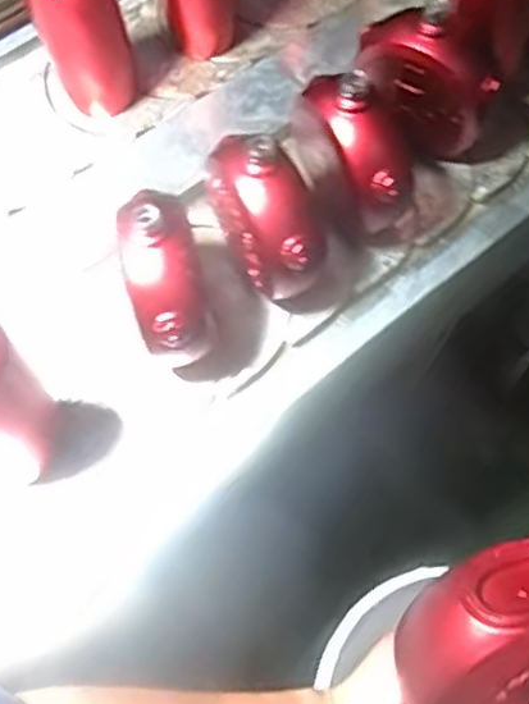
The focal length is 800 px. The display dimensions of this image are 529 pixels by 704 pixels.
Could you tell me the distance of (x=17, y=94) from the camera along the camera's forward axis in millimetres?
845

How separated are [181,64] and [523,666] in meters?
0.685

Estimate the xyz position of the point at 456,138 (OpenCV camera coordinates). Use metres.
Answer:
(0.179, -0.199, 0.736)

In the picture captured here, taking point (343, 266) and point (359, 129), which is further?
point (343, 266)

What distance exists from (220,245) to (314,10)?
0.316 meters

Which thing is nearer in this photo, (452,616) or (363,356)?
(452,616)

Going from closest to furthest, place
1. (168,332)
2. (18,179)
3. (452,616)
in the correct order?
1. (452,616)
2. (168,332)
3. (18,179)

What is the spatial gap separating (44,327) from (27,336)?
1.7 cm

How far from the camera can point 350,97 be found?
63.1 cm

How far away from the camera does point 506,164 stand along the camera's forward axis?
2.497ft

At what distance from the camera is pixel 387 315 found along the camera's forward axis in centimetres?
70.6

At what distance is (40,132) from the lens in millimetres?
813

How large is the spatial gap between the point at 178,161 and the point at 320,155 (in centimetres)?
14.2

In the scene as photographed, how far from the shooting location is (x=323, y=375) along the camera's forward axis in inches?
27.33

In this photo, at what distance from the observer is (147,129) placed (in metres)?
0.808

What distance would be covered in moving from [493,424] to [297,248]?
0.808 meters

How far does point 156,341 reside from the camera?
0.614 m

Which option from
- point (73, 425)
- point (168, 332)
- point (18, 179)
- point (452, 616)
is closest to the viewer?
point (452, 616)

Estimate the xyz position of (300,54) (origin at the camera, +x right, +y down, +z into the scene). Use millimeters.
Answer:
(38, -317, 833)

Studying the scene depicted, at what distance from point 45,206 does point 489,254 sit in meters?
0.429

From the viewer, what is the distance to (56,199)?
2.568ft

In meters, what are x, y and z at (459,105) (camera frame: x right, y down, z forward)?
(0.170, -0.215, 0.687)

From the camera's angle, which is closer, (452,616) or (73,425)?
(452,616)
